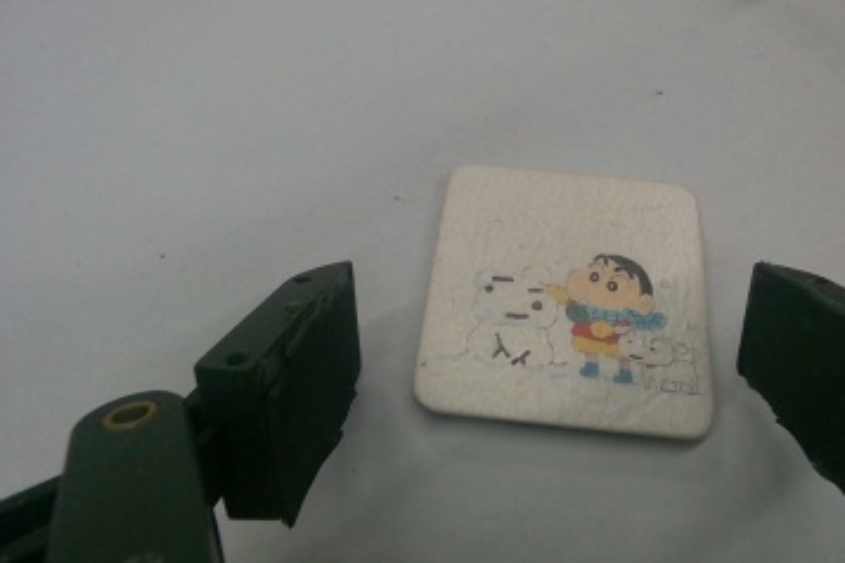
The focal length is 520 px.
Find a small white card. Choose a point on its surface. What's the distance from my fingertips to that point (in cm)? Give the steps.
Where the fingertips would meet: pixel (541, 318), depth ≈ 11.4 cm
Small white card: pixel (562, 308), depth ≈ 10.6 cm
Forward = object depth - fingertip depth = 10.6 - 11.4 = -0.8 cm
Right of the fingertips ≈ 0.4 cm
Down from the fingertips ≈ -0.2 cm
Total distance = sqrt(forward^2 + right^2 + down^2) = sqrt((-0.8)^2 + 0.4^2 + (-0.2)^2) = 0.9 cm
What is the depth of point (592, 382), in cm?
10.0
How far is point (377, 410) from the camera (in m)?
0.102
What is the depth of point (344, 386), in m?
0.085
